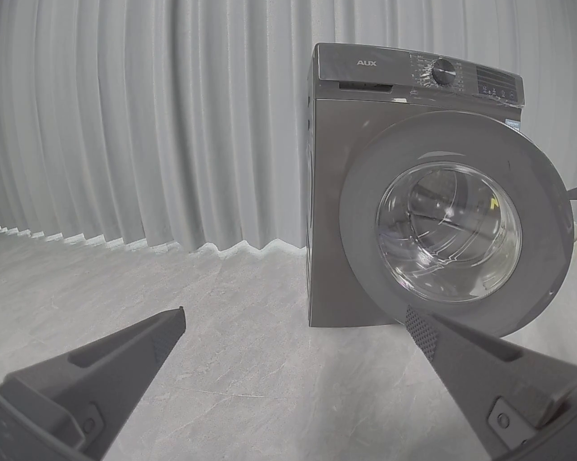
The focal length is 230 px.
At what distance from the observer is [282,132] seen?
96.8 centimetres

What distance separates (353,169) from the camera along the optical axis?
51.2 centimetres

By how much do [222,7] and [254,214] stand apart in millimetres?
986

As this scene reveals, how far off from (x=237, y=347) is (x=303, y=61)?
1.104 m

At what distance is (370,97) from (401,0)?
2.727 feet

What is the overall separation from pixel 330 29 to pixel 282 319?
117.6cm

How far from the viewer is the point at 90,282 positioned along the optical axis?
942mm

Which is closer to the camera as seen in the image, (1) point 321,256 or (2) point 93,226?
(1) point 321,256

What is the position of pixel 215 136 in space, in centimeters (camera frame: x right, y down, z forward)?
(-33.5, -41.9, 97.2)

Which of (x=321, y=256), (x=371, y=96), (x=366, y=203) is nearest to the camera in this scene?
(x=371, y=96)

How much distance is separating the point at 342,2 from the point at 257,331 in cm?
133.5

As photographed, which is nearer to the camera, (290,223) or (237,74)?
(237,74)

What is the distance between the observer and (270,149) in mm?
1029

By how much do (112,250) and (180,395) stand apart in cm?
102.3

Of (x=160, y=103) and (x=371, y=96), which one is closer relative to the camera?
(x=371, y=96)

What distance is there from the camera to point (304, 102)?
0.881 metres

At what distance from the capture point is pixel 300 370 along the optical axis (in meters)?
0.661

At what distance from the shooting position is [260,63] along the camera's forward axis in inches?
33.16

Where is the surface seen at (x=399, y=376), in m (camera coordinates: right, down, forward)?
(0.325, 0.448, 0.614)

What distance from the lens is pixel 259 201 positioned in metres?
1.119

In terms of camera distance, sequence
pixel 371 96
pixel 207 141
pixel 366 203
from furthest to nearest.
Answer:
pixel 207 141 > pixel 366 203 > pixel 371 96

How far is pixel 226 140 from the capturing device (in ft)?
3.318

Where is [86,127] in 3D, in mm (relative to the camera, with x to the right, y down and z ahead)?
(-1074, -504, 915)
